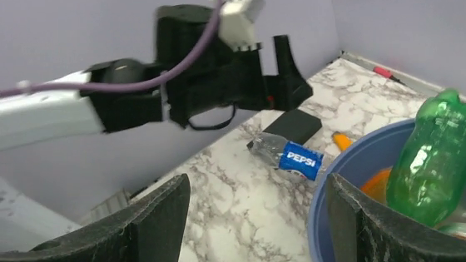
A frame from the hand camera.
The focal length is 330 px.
Seen from the camera, the green bottle at 429,174 lies at a depth of 27.4 centimeters.
The horizontal offset in the image from the tool tip to the green bottle at 429,174 is 14.2 centimeters right.
